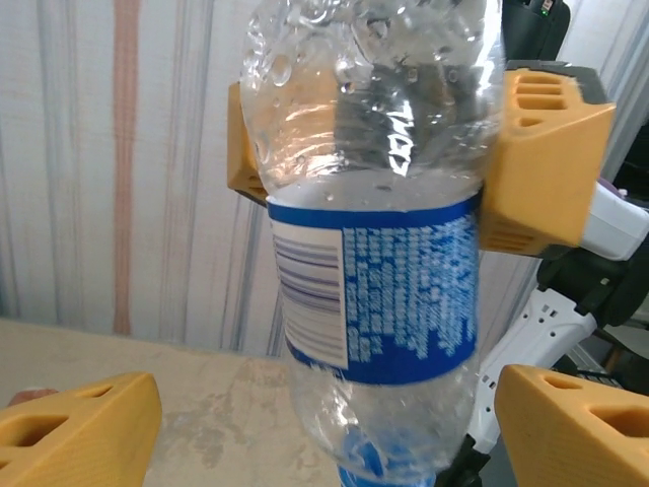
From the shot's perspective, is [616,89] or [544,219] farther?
[616,89]

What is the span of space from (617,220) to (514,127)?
1.227 feet

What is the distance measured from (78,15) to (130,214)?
30.1 centimetres

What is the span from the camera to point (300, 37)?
0.254ft

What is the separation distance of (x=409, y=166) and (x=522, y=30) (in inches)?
7.26

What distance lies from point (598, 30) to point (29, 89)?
878 mm

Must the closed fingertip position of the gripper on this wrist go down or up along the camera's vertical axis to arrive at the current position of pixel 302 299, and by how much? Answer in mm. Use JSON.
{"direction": "up", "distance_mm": 21}

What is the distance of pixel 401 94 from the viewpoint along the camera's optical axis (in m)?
0.07

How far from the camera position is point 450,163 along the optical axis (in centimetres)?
7.6

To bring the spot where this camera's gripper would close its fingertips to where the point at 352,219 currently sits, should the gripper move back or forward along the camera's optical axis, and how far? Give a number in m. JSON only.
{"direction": "back", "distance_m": 0.018}

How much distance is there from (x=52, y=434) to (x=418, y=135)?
0.268ft

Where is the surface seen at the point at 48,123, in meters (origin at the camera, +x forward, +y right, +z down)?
(0.615, -0.428, -0.185)

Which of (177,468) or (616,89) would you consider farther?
(616,89)

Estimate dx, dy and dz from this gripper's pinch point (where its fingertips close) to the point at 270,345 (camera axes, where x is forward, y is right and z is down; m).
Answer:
(0.695, -0.101, 0.174)

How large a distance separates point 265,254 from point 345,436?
0.63 m

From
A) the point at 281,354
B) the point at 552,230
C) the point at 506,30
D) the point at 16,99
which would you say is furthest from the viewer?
the point at 281,354

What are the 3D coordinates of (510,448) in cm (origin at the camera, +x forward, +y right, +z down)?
(8.8, 4.3, 4.7)

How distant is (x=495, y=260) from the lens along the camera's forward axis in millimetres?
728

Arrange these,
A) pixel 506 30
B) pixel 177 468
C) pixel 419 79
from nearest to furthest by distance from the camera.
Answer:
pixel 419 79, pixel 506 30, pixel 177 468

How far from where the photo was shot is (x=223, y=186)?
663mm

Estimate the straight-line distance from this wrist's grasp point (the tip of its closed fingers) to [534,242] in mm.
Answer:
65

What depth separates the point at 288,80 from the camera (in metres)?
0.08

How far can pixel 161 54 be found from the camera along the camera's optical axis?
1.918ft

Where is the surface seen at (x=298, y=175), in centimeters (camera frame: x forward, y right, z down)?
(7.9, -0.4, -1.3)

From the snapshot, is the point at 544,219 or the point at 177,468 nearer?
the point at 544,219

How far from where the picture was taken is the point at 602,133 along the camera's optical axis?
0.09 meters

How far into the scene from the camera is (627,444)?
58 millimetres
